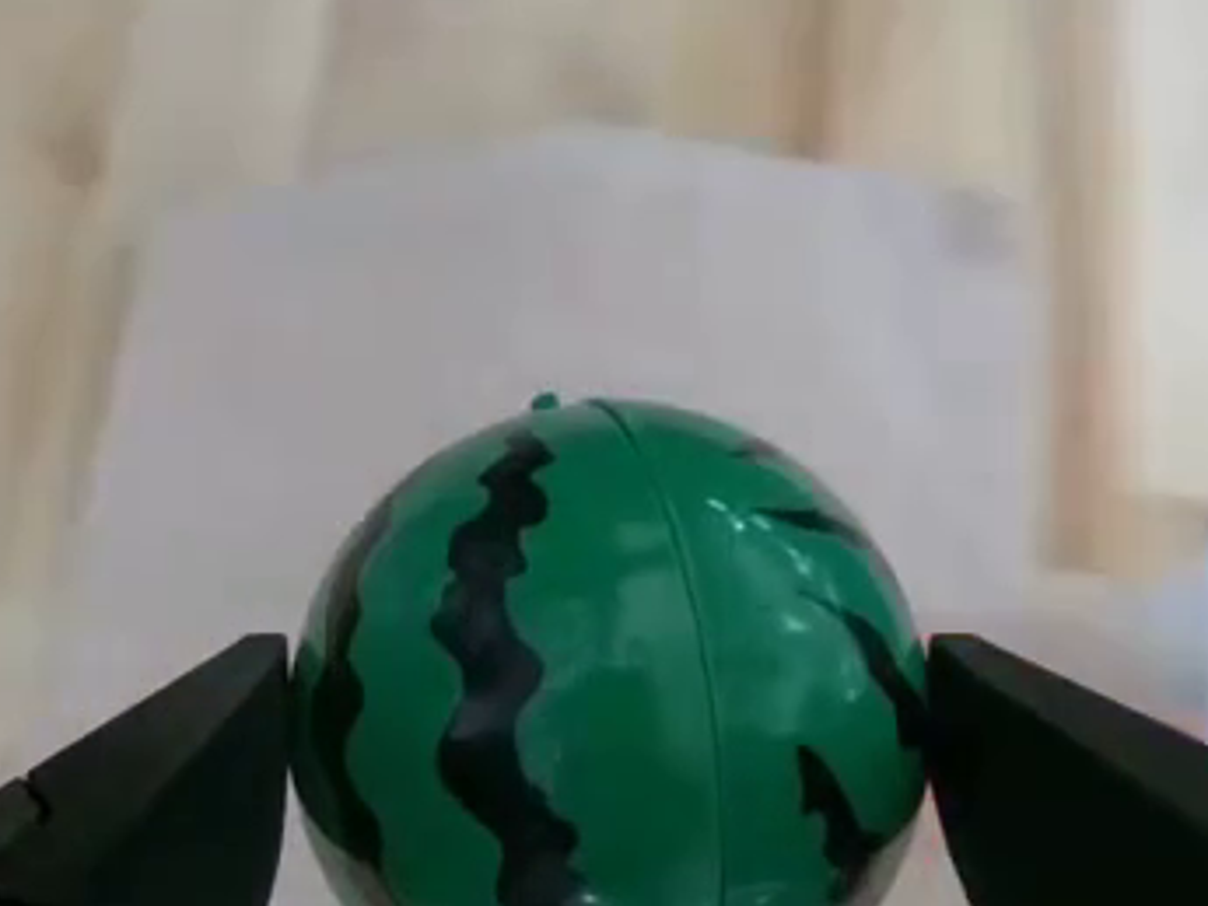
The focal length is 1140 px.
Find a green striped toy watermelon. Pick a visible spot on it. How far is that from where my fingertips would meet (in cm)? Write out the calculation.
Where the fingertips would meet: pixel (634, 681), depth: about 10.9 cm
Green striped toy watermelon: pixel (614, 690), depth: about 8.8 cm
Forward = object depth - fingertip depth = 8.8 - 10.9 = -2.1 cm
Right of the fingertips: about -0.3 cm
Down from the fingertips: about -0.3 cm
Total distance = sqrt(forward^2 + right^2 + down^2) = sqrt((-2.1)^2 + (-0.3)^2 + (-0.3)^2) = 2.1 cm
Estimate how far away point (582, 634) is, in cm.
9.0
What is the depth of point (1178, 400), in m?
0.318
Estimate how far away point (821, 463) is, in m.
0.291
